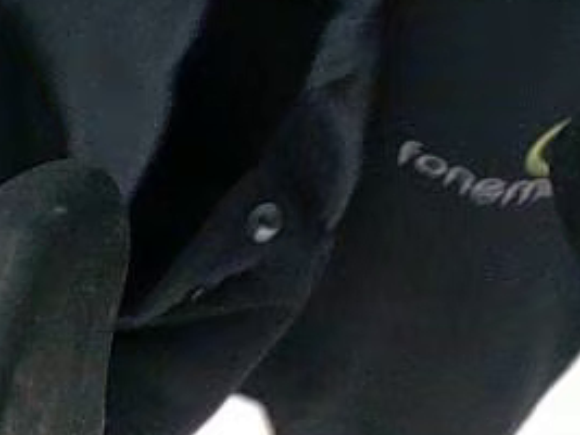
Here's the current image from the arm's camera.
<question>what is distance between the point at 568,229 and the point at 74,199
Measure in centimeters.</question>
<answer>They're about 5.6 cm apart.</answer>
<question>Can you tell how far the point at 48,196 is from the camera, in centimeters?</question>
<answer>Around 8.0 cm.</answer>
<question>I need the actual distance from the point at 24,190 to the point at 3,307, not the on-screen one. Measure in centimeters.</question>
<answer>About 1.9 cm, straight-line.</answer>
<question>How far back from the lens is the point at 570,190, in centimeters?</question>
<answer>9.8 cm, roughly.</answer>
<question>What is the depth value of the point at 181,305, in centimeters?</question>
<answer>Estimated at 24.4 cm.</answer>
